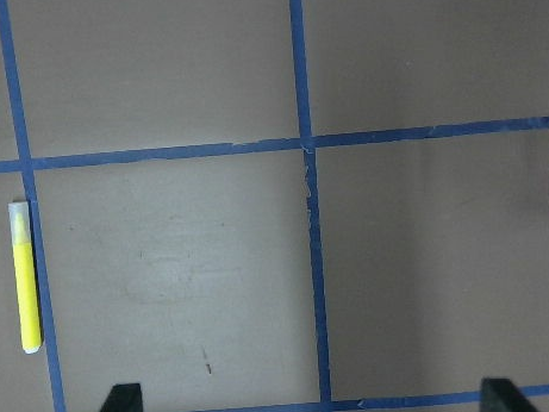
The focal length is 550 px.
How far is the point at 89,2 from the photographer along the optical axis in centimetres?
44.3

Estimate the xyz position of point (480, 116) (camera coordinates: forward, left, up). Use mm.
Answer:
(462, -172, 75)

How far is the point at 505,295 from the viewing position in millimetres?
488

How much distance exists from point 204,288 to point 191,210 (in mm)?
71

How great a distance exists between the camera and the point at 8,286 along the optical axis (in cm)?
48.1

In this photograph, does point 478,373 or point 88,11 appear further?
point 478,373

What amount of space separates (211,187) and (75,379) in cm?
21.4

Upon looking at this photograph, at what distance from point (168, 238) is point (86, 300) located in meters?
0.092

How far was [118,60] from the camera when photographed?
1.479ft

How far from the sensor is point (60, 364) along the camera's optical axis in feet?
1.621

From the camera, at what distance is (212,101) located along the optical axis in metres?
0.457

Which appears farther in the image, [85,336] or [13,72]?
[85,336]

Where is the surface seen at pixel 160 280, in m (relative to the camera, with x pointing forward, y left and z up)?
(0.482, 0.100, -0.065)

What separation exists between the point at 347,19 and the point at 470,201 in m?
0.185

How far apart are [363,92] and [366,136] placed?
3.6cm

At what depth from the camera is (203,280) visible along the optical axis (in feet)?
1.584

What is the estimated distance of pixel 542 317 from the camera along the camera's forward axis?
491 millimetres

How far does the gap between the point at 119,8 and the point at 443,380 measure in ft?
1.392

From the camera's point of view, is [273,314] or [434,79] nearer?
[434,79]

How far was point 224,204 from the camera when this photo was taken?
0.472 m

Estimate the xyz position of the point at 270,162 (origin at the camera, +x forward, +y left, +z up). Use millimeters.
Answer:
(466, 3, 37)
